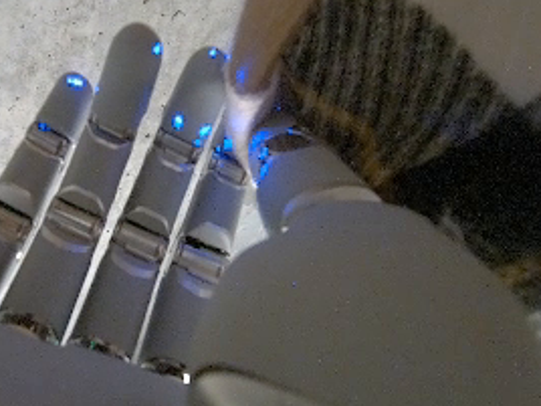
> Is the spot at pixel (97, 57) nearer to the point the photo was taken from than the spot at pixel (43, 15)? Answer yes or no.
No.
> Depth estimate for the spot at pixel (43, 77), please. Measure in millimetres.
483 millimeters.
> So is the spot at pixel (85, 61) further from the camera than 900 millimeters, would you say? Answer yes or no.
No.
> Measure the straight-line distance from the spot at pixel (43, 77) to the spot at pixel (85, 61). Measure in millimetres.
56 millimeters.
